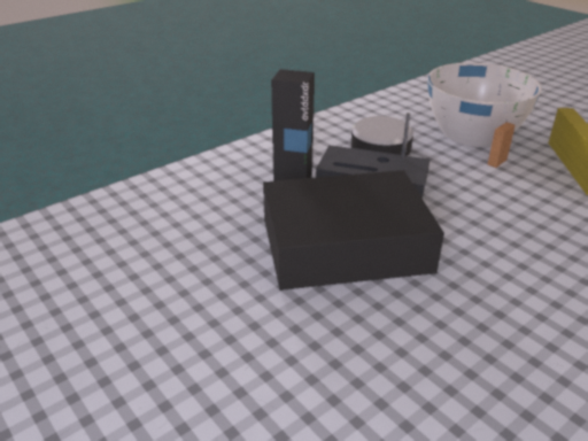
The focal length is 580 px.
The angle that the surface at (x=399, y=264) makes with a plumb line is 0 degrees.
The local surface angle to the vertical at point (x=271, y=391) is 90 degrees.
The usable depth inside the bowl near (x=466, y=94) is 3.0 inches.
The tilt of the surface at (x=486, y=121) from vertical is 17 degrees.
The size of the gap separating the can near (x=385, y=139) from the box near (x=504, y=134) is 4.0 inches.
